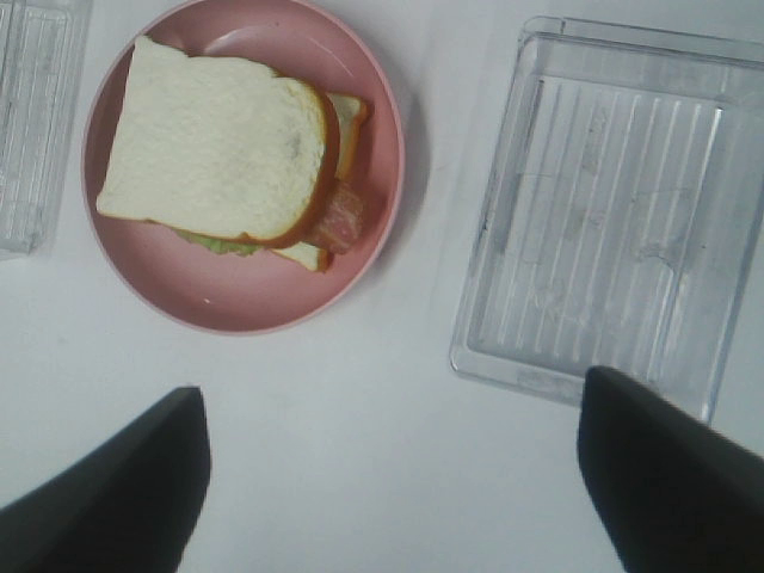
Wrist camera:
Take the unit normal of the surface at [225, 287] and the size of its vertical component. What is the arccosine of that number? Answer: 14°.
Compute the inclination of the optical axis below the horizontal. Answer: 79°.
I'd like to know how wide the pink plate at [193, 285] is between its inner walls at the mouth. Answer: 195 mm.
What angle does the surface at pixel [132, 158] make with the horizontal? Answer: 5°.
